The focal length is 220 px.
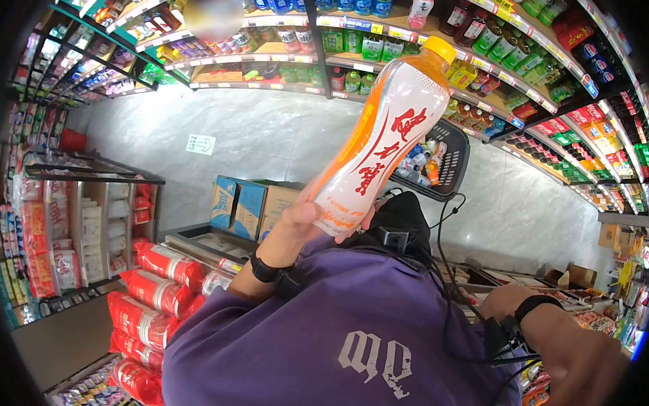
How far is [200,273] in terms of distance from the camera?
0.573 m

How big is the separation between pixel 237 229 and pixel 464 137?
3.696 ft

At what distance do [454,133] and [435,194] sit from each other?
0.341m

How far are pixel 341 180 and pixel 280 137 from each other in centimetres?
131.5

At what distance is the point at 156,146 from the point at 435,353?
210.4 centimetres

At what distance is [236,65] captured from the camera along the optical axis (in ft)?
4.057

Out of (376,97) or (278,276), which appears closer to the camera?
(376,97)

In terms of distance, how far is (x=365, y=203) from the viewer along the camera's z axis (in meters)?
0.220

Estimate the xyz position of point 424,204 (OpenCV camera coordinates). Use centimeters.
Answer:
(68.0, 1.0, 142.6)

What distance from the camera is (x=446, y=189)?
1.013 meters

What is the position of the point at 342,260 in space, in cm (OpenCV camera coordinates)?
(3.0, 9.6, 37.1)

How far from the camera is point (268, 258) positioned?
33.0 cm

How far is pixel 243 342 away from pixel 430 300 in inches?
11.18

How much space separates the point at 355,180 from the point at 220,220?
0.798 metres

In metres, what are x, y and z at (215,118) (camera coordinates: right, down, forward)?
(-0.761, -0.590, 1.357)

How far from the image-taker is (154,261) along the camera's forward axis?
0.511 metres

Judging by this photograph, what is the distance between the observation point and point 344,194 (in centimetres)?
20.9

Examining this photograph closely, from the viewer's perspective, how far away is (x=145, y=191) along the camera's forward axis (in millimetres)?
1249

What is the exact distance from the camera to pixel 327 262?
374mm
